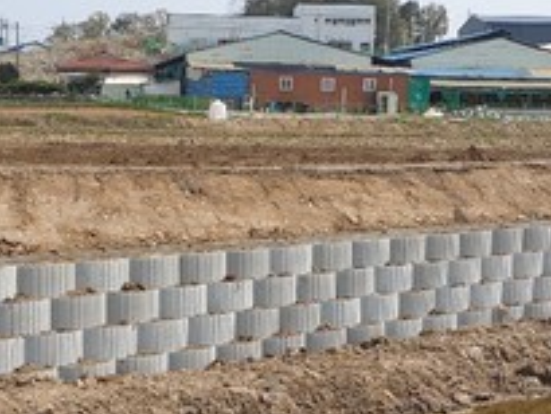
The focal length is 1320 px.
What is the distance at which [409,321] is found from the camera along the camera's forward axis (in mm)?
13762

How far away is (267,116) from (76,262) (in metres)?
22.9

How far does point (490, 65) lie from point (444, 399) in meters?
47.6

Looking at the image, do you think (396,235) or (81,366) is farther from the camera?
(396,235)

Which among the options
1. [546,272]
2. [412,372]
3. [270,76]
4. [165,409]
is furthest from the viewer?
[270,76]

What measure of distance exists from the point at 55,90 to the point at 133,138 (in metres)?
25.6

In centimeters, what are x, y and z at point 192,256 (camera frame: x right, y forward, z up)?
(-75, 1182, -45)

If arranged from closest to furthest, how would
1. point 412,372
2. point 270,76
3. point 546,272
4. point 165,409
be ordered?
point 165,409 → point 412,372 → point 546,272 → point 270,76

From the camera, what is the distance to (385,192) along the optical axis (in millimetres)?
15603

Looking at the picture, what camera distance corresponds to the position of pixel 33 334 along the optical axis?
424 inches

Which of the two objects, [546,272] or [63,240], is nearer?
[63,240]

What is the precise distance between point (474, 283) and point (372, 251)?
168 centimetres

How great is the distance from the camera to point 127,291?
448 inches

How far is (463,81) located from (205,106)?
16482 millimetres

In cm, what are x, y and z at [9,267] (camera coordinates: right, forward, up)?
(-214, 1058, -49)

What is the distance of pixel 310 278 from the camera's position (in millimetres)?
12863

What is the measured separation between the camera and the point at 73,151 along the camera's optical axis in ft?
63.0

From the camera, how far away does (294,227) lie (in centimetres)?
1418

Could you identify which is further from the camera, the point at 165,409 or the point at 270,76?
the point at 270,76

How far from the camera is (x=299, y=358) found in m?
12.6

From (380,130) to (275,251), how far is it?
60.9ft

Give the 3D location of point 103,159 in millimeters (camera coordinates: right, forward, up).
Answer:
(-2366, 18156, 645)

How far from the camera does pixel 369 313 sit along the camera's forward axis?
13403 mm
